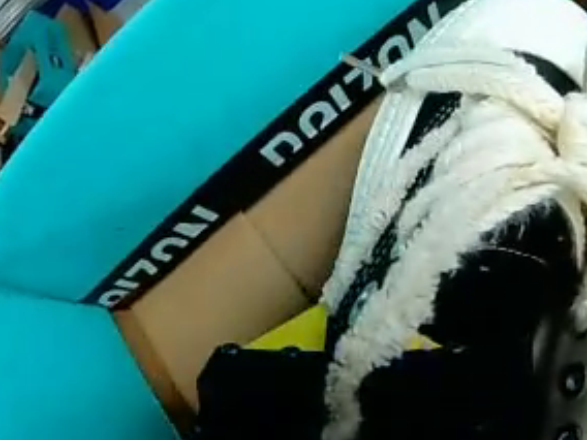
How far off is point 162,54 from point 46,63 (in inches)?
47.72

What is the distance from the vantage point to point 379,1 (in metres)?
0.170

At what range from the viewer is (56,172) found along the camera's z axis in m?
0.151

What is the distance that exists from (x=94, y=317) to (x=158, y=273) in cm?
4.6

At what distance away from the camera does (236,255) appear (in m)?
0.252

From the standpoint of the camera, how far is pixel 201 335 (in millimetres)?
252

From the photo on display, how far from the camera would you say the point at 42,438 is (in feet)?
0.448

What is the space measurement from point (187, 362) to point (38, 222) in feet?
0.424

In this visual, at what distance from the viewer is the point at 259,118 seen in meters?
0.189

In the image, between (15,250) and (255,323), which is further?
(255,323)

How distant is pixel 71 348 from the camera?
19.3 centimetres

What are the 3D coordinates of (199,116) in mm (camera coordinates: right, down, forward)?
(-39, -41, 170)

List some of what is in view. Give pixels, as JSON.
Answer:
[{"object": "white fleecy shoe", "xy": [507, 141]}]

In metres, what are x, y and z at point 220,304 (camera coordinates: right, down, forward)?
(-0.043, 0.050, 0.250)

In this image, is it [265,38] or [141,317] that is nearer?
[265,38]

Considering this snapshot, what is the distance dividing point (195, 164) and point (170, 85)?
44 mm

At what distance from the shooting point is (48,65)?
107.5 cm

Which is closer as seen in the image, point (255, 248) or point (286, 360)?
point (286, 360)
